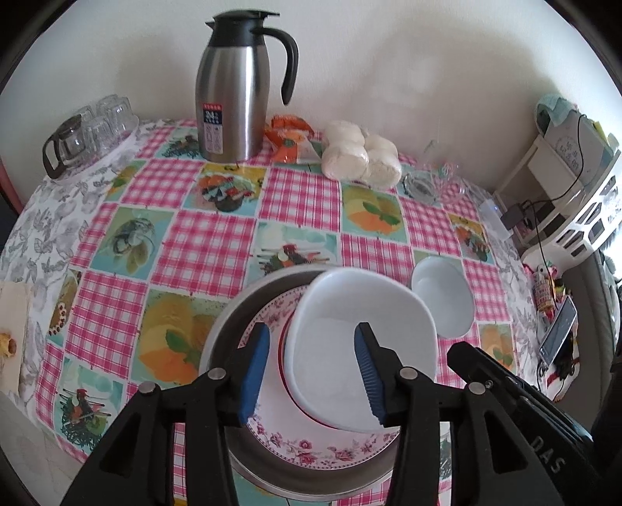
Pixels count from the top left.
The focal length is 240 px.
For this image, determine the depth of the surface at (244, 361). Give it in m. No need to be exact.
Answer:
0.08 m
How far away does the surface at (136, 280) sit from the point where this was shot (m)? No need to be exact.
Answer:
0.25 m
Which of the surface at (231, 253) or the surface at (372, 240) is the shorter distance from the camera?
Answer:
the surface at (231, 253)
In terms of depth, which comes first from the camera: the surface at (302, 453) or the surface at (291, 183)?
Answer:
the surface at (302, 453)
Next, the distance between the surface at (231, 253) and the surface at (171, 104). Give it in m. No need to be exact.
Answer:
0.47 m
